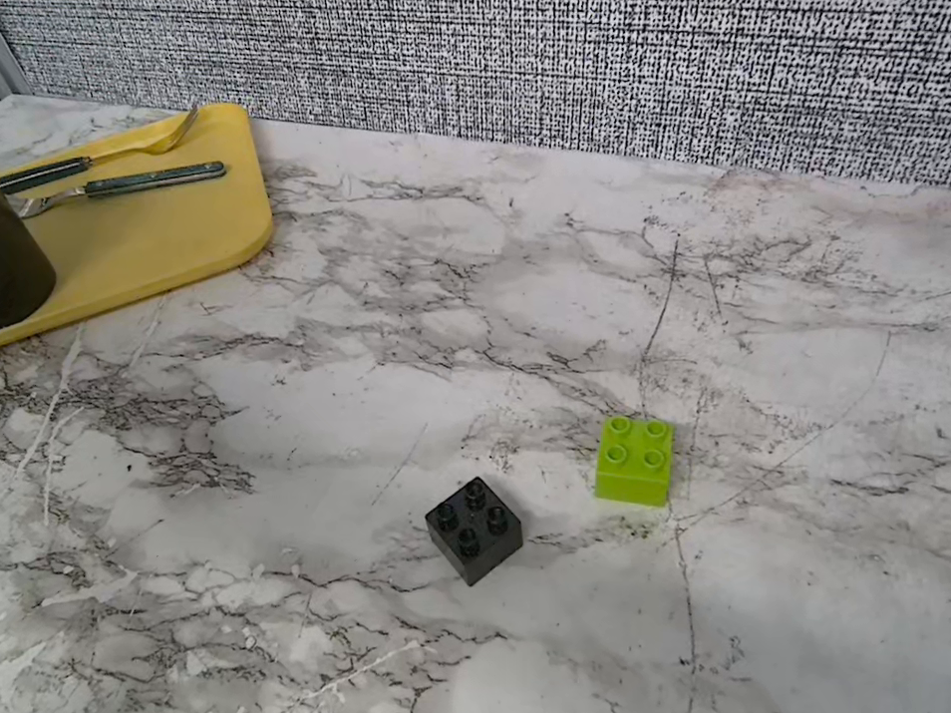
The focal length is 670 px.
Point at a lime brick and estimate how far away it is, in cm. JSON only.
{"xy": [633, 453], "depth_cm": 30.9}
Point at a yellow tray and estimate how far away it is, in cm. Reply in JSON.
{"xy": [135, 245], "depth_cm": 50.8}
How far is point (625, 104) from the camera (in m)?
0.48
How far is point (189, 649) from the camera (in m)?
0.31
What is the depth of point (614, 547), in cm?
30.4
